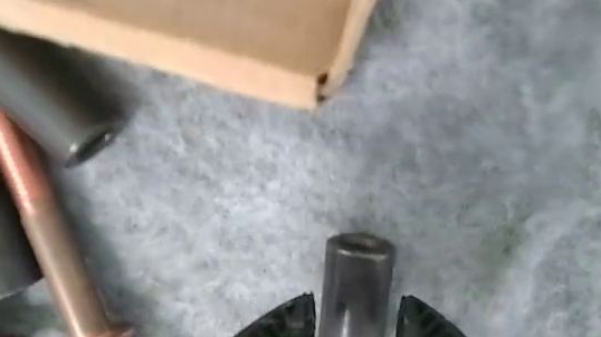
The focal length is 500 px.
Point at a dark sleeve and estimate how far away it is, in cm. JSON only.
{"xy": [355, 299], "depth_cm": 12.2}
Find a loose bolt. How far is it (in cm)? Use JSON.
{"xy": [54, 253], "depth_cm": 13.4}
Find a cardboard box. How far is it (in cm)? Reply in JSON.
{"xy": [222, 20], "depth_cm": 12.3}
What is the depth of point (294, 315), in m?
0.12
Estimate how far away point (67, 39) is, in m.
0.08
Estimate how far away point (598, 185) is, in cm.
13.8
